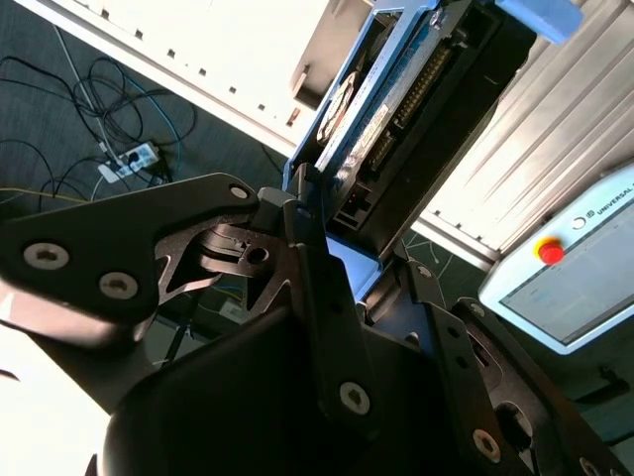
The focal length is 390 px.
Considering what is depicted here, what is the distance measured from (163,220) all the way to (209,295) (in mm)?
1710

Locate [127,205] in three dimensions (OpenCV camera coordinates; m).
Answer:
(-0.041, -0.007, 0.086)

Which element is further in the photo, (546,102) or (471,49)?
(546,102)

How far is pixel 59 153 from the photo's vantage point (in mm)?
1415

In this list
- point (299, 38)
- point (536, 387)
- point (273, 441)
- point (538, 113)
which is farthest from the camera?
point (538, 113)

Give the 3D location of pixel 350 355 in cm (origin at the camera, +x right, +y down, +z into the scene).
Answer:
(0.7, 2.3, 7.7)

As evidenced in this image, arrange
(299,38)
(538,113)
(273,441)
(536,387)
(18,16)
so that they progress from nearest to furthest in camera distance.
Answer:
(273,441) → (536,387) → (299,38) → (538,113) → (18,16)

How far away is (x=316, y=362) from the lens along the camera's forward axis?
0.072m

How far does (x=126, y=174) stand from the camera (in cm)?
142.7

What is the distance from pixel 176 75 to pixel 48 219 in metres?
0.456

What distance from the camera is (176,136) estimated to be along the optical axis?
137.3 cm

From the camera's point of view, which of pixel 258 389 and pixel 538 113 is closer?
pixel 258 389

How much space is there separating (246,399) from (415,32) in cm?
11.6

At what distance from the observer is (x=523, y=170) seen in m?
0.515

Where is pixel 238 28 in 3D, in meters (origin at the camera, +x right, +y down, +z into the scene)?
(-0.087, -0.234, 0.440)

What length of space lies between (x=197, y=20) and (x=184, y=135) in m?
0.995

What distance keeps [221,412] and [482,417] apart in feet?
0.173

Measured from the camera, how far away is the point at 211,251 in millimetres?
106

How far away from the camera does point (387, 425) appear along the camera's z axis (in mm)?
74

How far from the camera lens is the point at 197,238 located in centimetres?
10.3

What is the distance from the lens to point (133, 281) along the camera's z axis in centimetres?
7.1

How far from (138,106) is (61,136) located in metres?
0.317

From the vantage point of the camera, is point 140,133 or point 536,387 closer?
point 536,387
